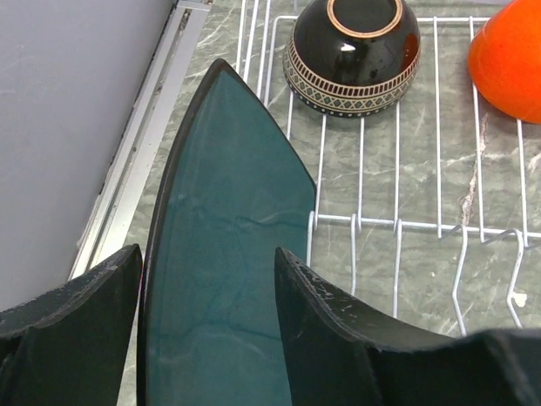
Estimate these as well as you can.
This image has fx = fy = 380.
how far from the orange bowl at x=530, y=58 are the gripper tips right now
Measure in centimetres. 28.3
